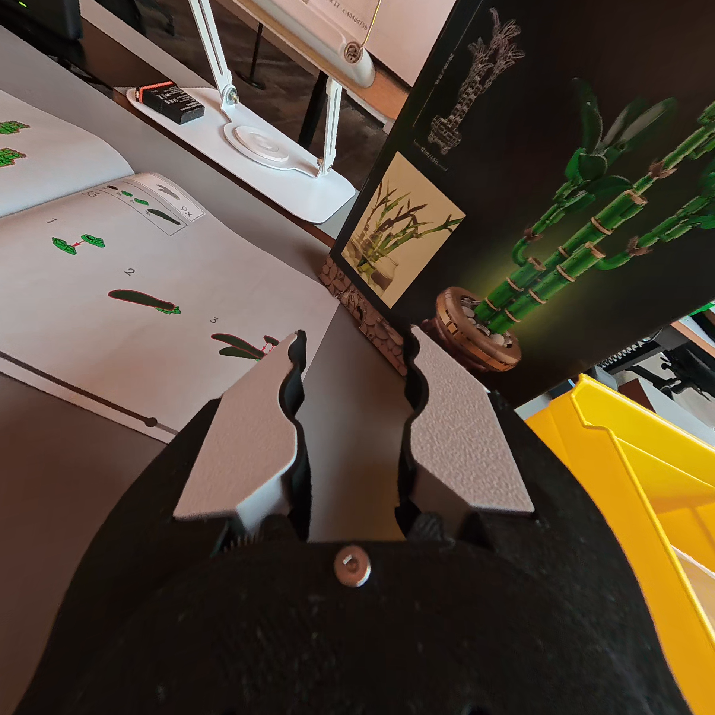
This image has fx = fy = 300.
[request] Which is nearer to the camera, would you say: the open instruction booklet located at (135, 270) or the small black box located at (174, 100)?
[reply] The open instruction booklet
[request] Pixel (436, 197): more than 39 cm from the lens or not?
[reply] No
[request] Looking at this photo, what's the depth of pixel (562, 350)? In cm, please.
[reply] ~18.0 cm
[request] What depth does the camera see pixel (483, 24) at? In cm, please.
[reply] ~14.8 cm
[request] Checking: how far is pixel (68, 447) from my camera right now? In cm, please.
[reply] ~12.9 cm
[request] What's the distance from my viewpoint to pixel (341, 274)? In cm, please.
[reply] ~25.8 cm
